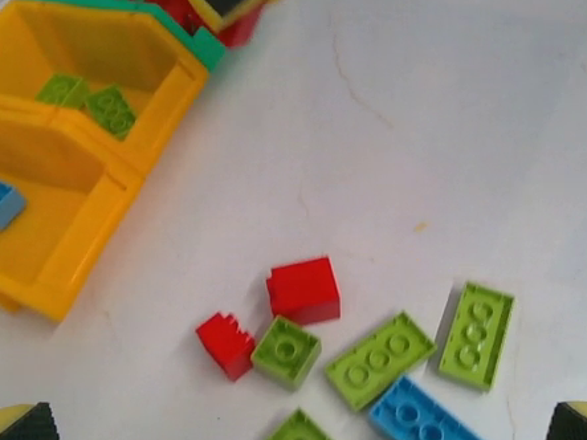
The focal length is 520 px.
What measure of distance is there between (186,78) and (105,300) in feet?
0.632

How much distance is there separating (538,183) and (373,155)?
126 millimetres

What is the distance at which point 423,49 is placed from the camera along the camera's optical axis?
1.603 ft

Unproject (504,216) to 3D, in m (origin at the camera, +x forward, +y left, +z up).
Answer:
(0.377, -0.152, 0.002)

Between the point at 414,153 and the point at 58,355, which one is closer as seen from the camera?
the point at 58,355

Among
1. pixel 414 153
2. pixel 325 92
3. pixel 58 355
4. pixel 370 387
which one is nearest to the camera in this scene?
pixel 370 387

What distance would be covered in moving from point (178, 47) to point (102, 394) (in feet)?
0.906

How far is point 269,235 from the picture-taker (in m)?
0.385

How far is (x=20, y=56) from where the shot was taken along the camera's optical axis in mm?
461

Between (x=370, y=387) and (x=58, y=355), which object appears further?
(x=58, y=355)

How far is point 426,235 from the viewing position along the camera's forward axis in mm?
374

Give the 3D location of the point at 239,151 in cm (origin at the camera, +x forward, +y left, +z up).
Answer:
(43.6, 4.5, 5.7)

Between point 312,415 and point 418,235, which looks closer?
point 312,415

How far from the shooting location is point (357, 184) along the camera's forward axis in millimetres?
405

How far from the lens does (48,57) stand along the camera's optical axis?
1.597 ft

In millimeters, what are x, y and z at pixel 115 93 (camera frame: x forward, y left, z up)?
(457, 155, 110)

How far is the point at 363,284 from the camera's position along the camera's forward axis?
35.6cm

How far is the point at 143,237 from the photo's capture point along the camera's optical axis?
395 millimetres

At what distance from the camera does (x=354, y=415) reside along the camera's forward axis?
1.004 ft

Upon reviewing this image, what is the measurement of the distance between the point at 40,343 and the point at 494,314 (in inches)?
11.86

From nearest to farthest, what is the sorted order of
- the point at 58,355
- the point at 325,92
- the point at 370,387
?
the point at 370,387, the point at 58,355, the point at 325,92

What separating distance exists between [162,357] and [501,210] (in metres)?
0.261

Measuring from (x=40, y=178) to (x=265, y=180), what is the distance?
0.184 metres
